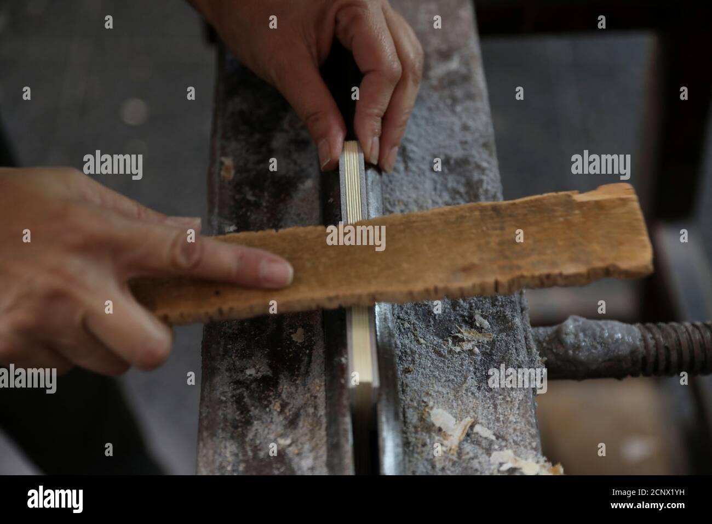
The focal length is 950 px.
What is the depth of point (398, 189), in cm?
51.7
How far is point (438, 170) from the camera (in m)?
0.528
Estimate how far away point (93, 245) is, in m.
0.392
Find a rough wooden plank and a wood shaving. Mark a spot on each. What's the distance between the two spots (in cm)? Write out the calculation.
Rough wooden plank: pixel (433, 255), depth ≈ 41.0 cm
Wood shaving: pixel (523, 464), depth ≈ 42.2 cm
Gap in the image plane ≈ 10.1 cm
Depth gap = 42.2 - 41.0 = 1.2 cm
Distance = √(gap in the image plane² + depth gap²) = √(10.1² + 1.2²) = 10.2 cm
